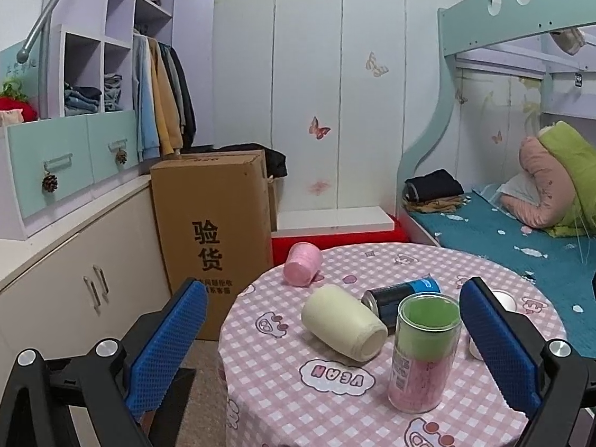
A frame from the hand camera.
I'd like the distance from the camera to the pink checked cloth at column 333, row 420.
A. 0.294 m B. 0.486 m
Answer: A
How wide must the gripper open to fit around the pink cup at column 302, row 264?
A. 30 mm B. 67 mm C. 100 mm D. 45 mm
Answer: B
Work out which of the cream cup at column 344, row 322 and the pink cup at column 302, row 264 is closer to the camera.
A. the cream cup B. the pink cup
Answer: A
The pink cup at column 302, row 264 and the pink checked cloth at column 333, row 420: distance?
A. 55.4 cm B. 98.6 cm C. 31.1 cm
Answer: C
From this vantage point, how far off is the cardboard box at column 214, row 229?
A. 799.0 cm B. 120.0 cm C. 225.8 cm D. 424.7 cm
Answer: B
